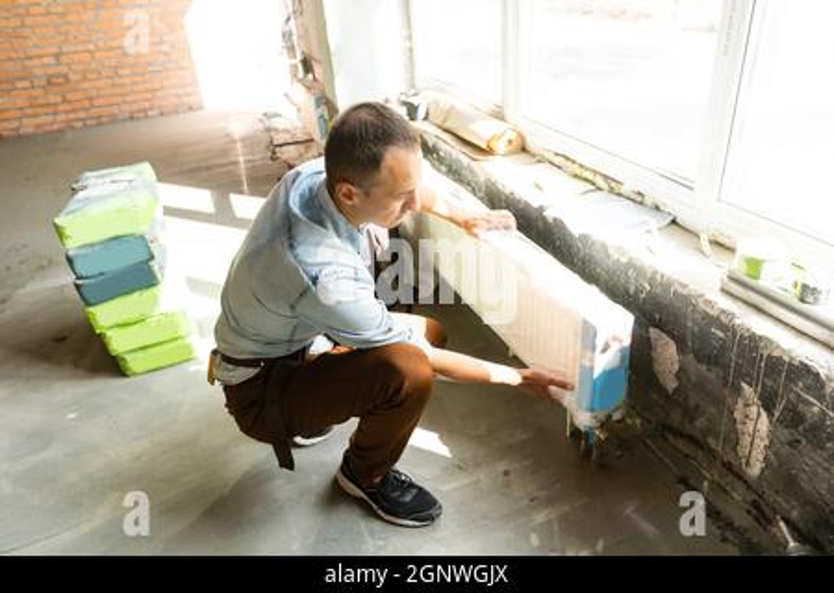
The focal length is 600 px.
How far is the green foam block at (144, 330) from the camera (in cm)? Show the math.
Endpoints: (104, 344), (186, 320)
Real span ≈ 32.3 cm
Span in the image = √((186 - 104)² + (344 - 320)²) = 85 px
Depth = focal length × real span / span in the image = 600 × 32.3 / 85 = 228.0 cm
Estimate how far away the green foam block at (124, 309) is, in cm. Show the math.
Endpoints: (88, 318), (162, 295)
Real span ≈ 28.7 cm
Span in the image = √((162 - 88)² + (318 - 295)²) = 77 px
Depth = focal length × real span / span in the image = 600 × 28.7 / 77 = 223.6 cm
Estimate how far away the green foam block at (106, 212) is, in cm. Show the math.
Endpoints: (53, 225), (161, 202)
Real span ≈ 38.6 cm
Span in the image = √((161 - 53)² + (225 - 202)²) = 110 px
Depth = focal length × real span / span in the image = 600 × 38.6 / 110 = 210.5 cm
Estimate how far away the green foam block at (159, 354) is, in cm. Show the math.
Endpoints: (119, 367), (194, 347)
Real span ≈ 30.1 cm
Span in the image = √((194 - 119)² + (367 - 347)²) = 78 px
Depth = focal length × real span / span in the image = 600 × 30.1 / 78 = 231.5 cm
